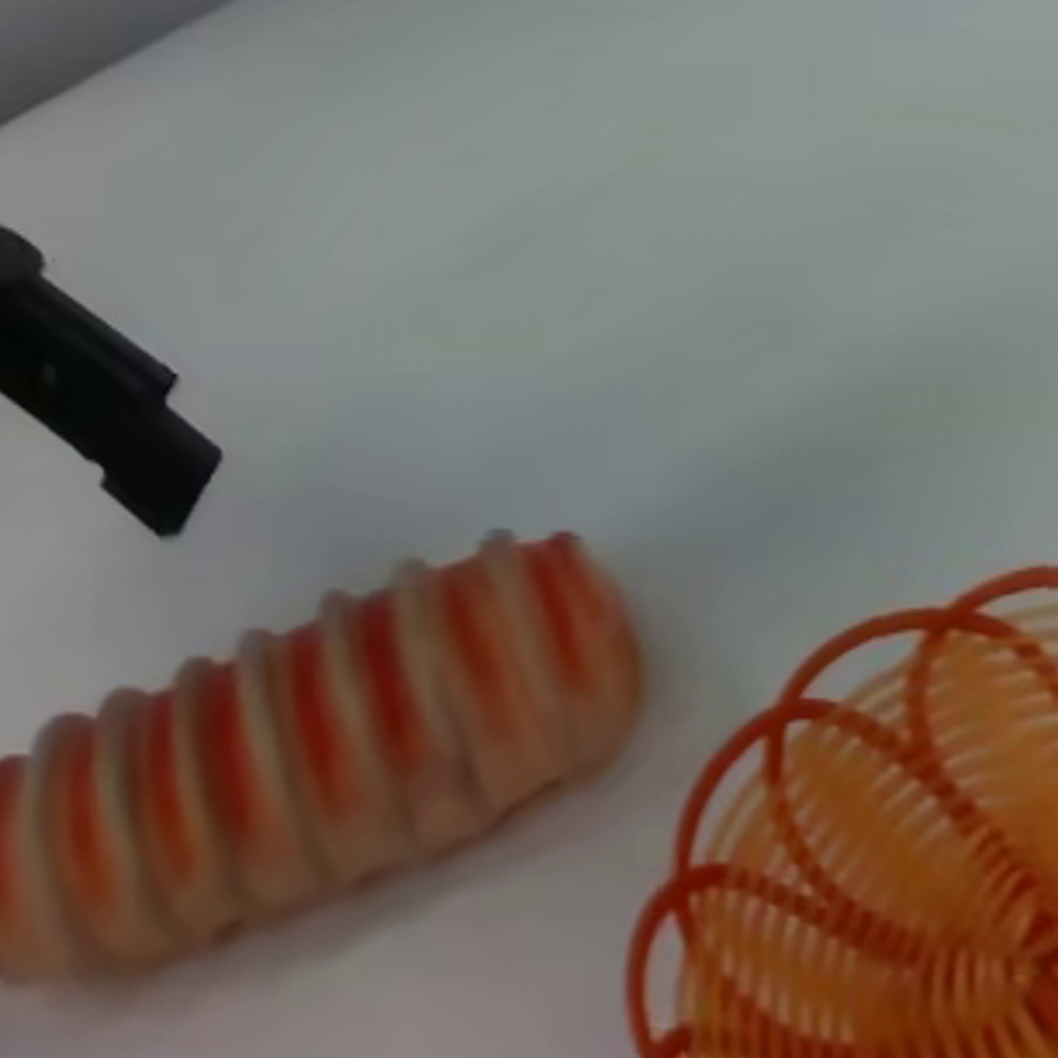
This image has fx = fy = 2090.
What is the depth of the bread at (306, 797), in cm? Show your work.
Actual size ≈ 5.6 cm
Edge pixels: (244, 639), (345, 893)
Apparent size = √((345 − 244)² + (893 − 639)²) = 273 px
Depth = focal length × actual size ÷ apparent size = 2090 × 5.6 ÷ 273 = 42.9 cm
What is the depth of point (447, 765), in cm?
40.7
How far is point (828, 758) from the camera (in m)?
0.359
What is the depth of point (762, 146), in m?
0.641
